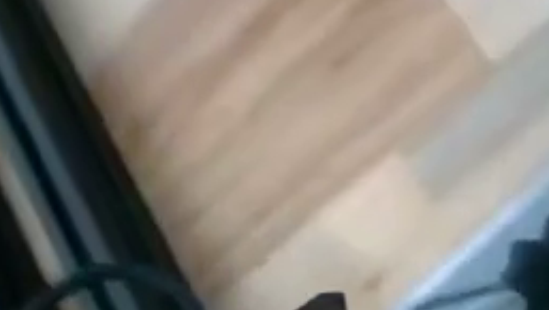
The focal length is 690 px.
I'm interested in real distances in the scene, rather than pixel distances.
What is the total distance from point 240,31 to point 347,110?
0.042 m

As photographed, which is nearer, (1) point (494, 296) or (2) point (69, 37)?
(1) point (494, 296)

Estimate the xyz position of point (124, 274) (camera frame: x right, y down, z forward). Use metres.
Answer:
(-0.043, 0.036, 0.216)

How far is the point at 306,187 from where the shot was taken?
0.186 metres

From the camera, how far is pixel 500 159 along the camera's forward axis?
0.494ft

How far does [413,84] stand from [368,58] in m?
0.014

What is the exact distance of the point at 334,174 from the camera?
180mm

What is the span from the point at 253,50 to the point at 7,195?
0.115m

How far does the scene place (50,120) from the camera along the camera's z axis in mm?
239

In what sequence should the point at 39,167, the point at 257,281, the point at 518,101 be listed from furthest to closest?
the point at 39,167
the point at 257,281
the point at 518,101

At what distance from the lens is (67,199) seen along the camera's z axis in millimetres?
231

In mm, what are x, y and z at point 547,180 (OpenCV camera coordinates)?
(59, 5, 143)

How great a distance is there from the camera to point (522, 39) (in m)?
0.147

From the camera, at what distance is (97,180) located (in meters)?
0.229

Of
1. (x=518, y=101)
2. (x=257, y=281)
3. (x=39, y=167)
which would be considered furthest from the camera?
(x=39, y=167)

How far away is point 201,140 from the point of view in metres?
0.209

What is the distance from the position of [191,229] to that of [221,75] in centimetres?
4.6

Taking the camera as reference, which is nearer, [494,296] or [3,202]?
[494,296]

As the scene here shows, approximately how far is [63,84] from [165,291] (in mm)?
78

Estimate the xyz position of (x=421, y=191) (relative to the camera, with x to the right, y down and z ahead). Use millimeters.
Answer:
(36, 9, 164)

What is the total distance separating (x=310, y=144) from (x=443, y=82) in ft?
0.135

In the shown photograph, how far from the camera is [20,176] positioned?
24.4cm
